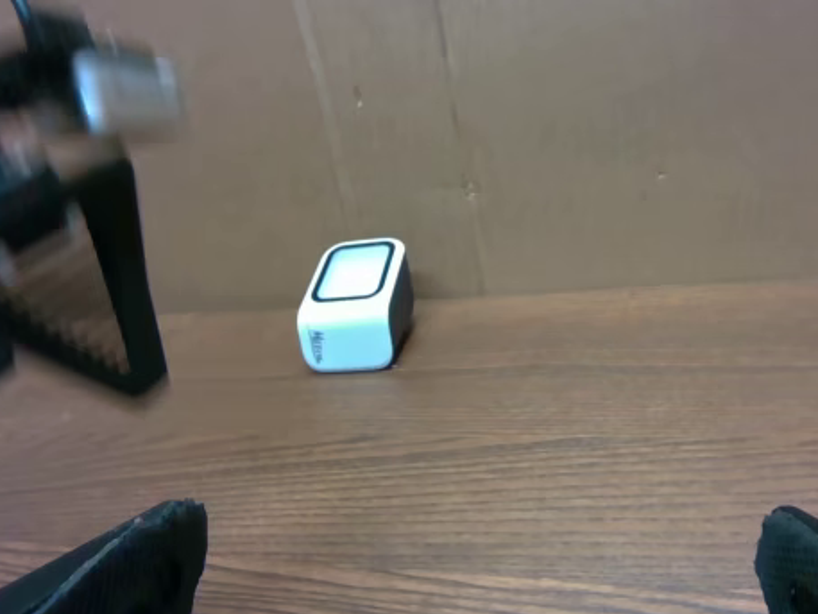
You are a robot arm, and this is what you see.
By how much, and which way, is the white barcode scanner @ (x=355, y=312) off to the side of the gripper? Left: 5 inches.
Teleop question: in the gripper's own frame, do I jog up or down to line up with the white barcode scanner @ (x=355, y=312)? Down.
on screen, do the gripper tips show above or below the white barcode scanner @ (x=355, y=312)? Below.
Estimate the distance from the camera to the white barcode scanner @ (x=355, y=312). 20 inches.
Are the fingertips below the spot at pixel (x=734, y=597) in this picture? No.
